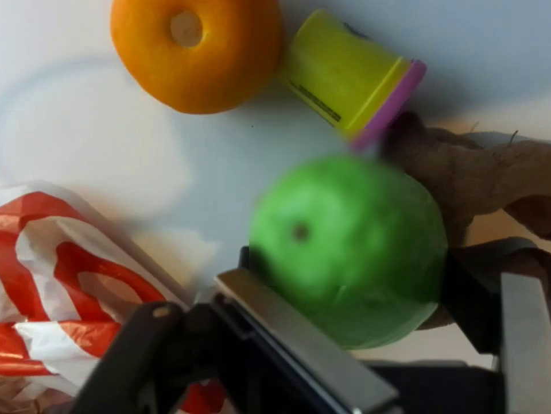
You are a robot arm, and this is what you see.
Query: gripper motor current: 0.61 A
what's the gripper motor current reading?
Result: 0.61 A
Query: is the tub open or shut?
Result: It's shut, with its lid on.
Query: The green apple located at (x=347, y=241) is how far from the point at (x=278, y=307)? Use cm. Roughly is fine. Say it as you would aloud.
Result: three centimetres
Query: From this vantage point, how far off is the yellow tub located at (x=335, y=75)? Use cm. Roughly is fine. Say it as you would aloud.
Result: eighteen centimetres
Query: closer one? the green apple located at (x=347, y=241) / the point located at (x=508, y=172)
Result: the green apple
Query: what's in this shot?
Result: A round green fruit at the gripper jaws, with an orange fruit, a yellow tub with a pink lid, a red and white striped bag and a brown object around it on a white surface.
